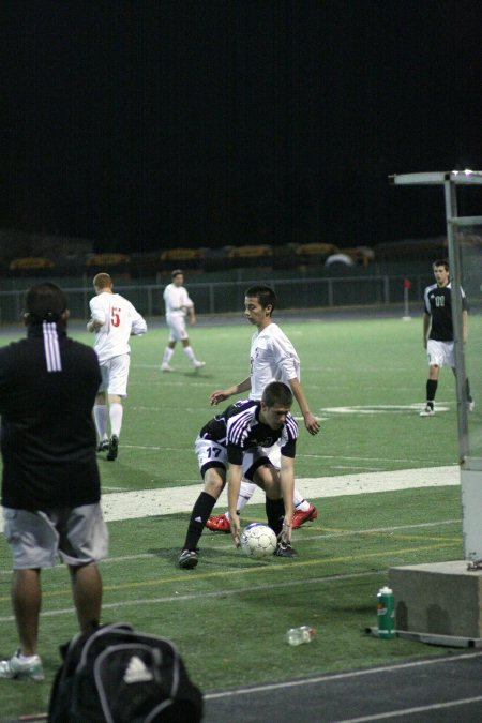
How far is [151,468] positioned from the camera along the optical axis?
30469 mm

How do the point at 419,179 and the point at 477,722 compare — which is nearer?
the point at 477,722

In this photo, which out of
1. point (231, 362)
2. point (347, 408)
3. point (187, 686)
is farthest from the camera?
point (231, 362)

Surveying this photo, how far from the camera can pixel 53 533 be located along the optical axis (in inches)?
531

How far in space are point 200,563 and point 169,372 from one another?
1537 inches

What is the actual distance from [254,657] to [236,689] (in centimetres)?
125

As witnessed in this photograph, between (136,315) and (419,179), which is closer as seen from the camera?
(419,179)

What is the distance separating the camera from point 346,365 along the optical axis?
192ft

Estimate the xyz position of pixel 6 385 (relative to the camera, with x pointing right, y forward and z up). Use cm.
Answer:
(-111, 1333, -11)

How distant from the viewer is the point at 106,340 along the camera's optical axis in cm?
3378

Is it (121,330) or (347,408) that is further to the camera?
(347,408)

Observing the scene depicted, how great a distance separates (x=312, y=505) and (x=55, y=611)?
743 centimetres

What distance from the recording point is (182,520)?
23672mm

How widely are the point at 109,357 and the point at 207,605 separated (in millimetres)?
16738

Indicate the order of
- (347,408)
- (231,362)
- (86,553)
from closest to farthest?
(86,553) < (347,408) < (231,362)

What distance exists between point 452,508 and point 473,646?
9029 mm

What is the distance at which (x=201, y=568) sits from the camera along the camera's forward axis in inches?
774

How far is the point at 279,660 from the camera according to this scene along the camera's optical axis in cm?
1445

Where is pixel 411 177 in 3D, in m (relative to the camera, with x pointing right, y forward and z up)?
(0.92, 15.08, 0.99)

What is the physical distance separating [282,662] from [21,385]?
84.8 inches

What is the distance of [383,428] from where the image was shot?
36500 mm

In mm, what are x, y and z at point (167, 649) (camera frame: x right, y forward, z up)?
(-287, 10992, -1129)

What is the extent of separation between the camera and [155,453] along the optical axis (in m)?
33.1
